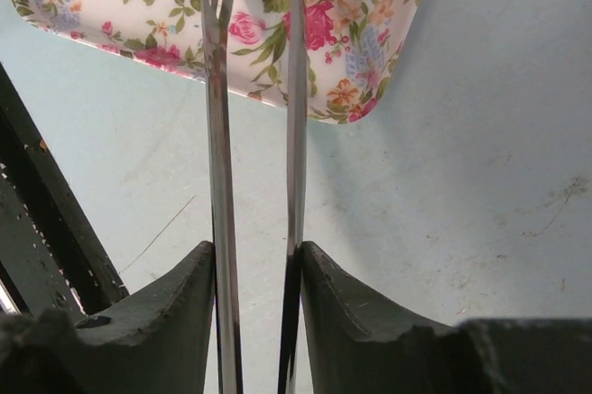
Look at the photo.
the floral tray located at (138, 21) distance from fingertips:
15.4cm.
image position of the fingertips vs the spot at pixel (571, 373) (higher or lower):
Higher.
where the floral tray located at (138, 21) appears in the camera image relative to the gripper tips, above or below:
Above.
